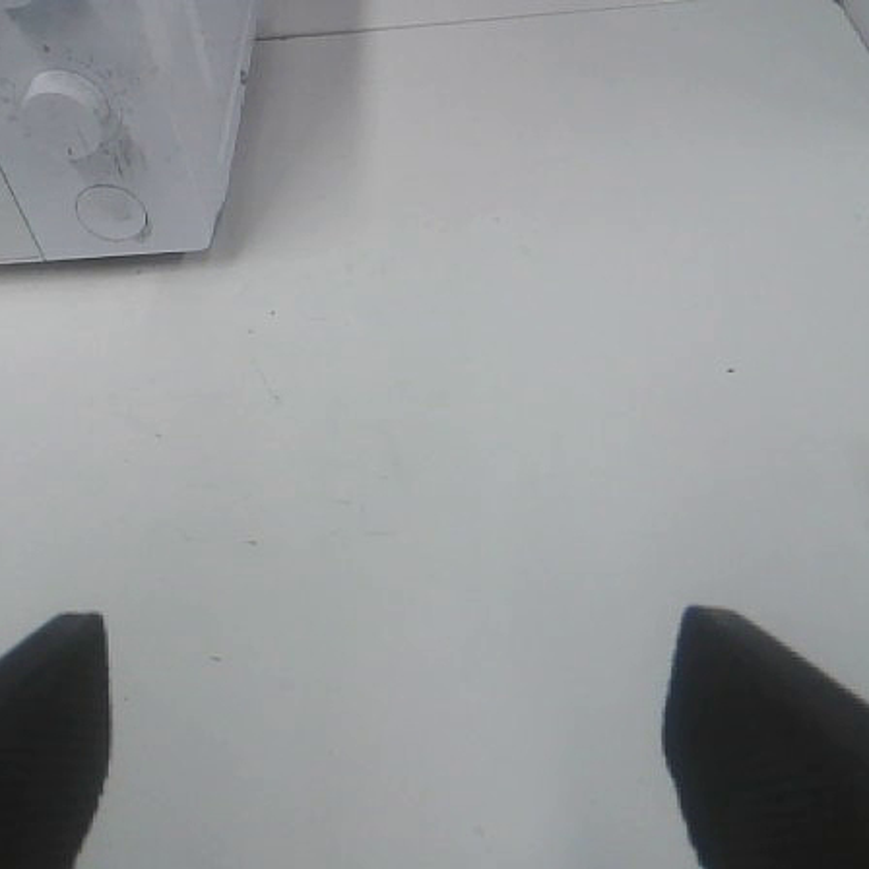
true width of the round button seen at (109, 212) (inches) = 1.4
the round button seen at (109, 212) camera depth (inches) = 19.8
